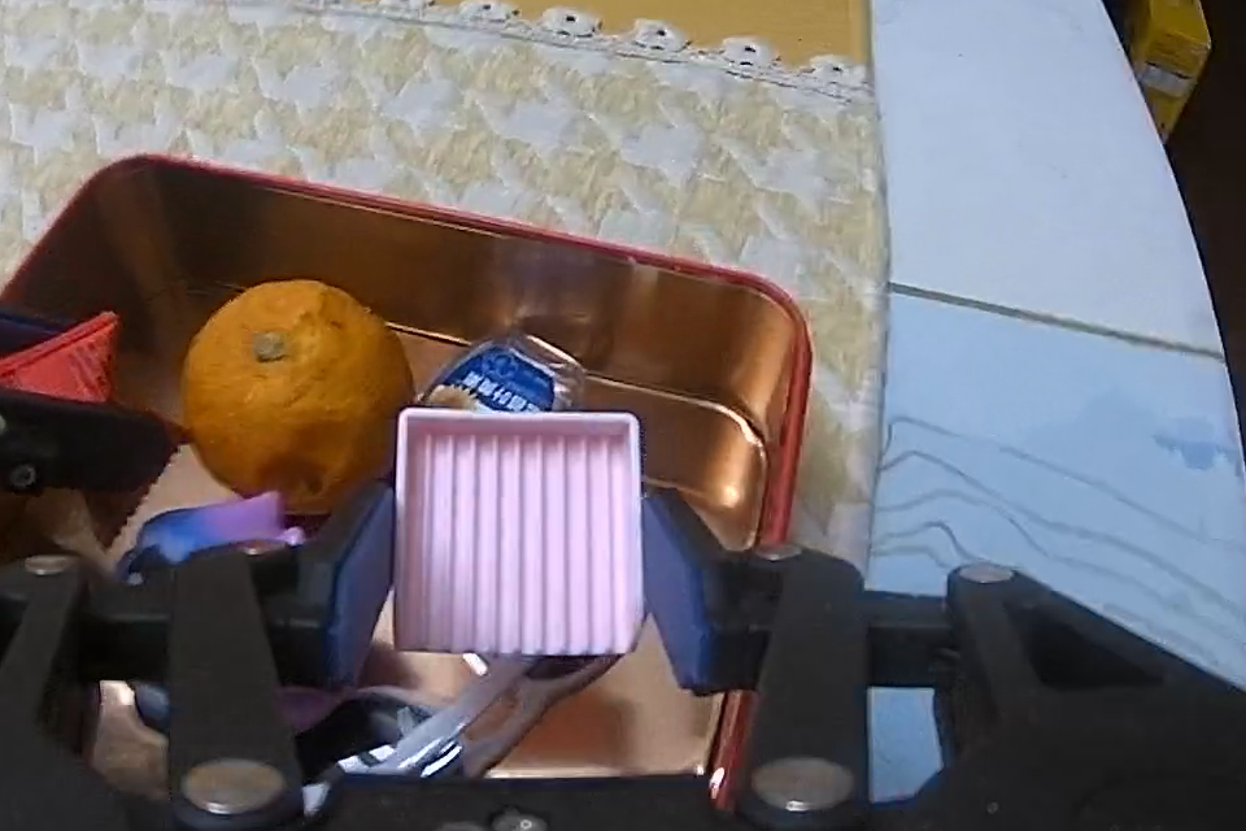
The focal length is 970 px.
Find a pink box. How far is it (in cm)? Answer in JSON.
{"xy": [517, 512], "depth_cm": 15.4}
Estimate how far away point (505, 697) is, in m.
0.180
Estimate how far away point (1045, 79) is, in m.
0.361
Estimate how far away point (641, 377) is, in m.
0.246
